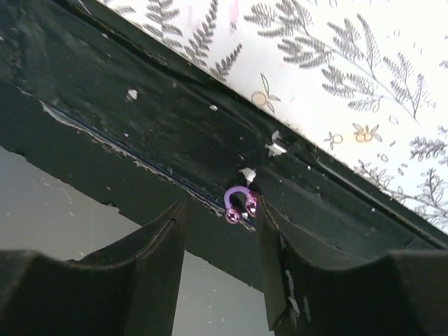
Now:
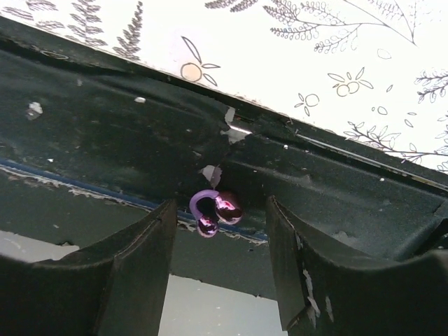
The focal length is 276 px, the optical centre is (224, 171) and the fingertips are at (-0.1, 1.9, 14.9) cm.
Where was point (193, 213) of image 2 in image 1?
[225, 202]
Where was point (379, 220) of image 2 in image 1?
[364, 242]
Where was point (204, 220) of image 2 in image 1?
[232, 209]
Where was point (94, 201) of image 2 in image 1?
[149, 174]
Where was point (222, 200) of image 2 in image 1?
[251, 196]
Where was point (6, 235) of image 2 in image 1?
[63, 186]
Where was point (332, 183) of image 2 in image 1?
[335, 204]
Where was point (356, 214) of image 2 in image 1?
[348, 233]
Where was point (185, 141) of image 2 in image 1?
[235, 145]
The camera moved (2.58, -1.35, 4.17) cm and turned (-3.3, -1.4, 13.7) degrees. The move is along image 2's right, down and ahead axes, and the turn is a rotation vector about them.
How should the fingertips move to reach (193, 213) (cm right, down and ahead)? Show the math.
Same point in image 1: (225, 202)
Lens distortion: small
Without the rotation = (225, 202) rotated by (3.3, 1.4, -13.7) degrees = (237, 184)
Disparity in x = 237 - 193 = 44 px
Pixels from centre = 237 - 224 = 13 px
Depth = (focal length * move right - pixels from centre * move ahead) / disparity = (276 * 2.58 - 13 * 4.17) / 44 = (712.08 - 54.21) / 44 = 657.87 / 44 = 15.0 cm
Right of the camera = (x - centre x) * depth / focal length = (193 - 224) * 15.0 / 276 = -1.7 cm
Down from the camera = (y - centre y) * depth / focal length = (213 - 171) * 15.0 / 276 = 2.3 cm
From the fingertips = (right, down, depth) - fingertips = (-1.7, 2.3, 15.0) - (-0.1, 1.9, 14.9) = (-1.6, 0.4, 0.1) cm
Between the fingers? yes
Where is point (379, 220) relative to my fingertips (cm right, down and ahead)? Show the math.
Same point in image 1: (364, 242)
Lens distortion: small
Without the rotation = (364, 242) rotated by (3.3, 1.4, -13.7) degrees = (382, 190)
Disparity in y = 190 - 220 = -30 px
Pixels from centre = 190 - 171 = 19 px
Depth = (focal length * move down - pixels from centre * move ahead) / disparity = (276 * (-1.35) - 19 * 4.17) / (-30) = (-372.6 - 79.23) / (-30) = -451.83 / (-30) = 15.1 cm
Right of the camera ~ 8.6 cm
Down from the camera ~ 2.8 cm
From the fingertips = (right, down, depth) - fingertips = (8.6, 2.8, 15.1) - (-0.1, 1.9, 14.9) = (8.7, 0.9, 0.2) cm
Between the fingers? no
